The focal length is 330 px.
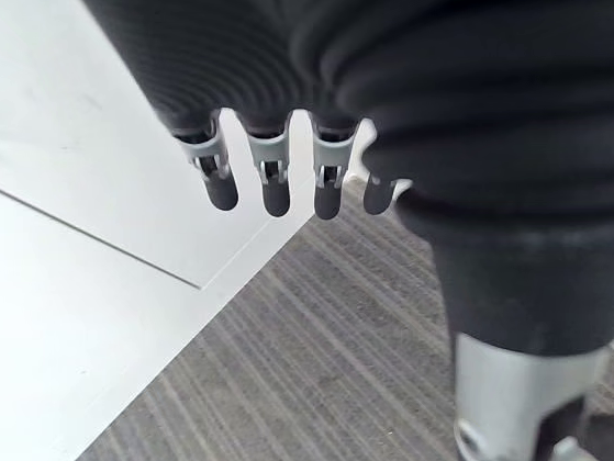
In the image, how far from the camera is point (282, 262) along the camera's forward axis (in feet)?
2.29

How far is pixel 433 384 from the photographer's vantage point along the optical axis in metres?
0.51

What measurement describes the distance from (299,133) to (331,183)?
15.54 inches

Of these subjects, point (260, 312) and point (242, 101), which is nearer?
point (242, 101)

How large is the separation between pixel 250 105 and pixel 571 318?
9.1 centimetres

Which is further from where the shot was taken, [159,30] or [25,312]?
[25,312]

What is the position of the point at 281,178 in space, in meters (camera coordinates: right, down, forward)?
(-0.014, -0.030, 0.194)

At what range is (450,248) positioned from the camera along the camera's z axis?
69 millimetres

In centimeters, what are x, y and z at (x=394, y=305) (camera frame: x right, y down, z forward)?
(15.9, 13.4, 58.1)

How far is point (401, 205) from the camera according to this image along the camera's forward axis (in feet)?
0.25

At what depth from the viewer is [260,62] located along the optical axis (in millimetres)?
74

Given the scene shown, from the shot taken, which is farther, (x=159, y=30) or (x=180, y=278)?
(x=180, y=278)

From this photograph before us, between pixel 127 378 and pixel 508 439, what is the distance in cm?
72.3

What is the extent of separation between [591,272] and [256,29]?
7.8 cm

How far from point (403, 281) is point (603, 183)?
1.850 ft

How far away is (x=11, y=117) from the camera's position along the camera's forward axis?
1.079 ft

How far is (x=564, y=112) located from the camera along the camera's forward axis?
4.8 cm

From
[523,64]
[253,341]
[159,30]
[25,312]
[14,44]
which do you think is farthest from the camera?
[253,341]

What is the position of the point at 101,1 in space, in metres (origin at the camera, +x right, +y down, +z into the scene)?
(-0.039, -0.043, 0.068)

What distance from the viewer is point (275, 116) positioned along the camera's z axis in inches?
3.92

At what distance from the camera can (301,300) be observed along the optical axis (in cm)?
65.0

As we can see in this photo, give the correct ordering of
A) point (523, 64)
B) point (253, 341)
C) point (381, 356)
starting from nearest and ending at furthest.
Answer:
point (523, 64), point (381, 356), point (253, 341)

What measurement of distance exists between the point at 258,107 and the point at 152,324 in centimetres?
61.2
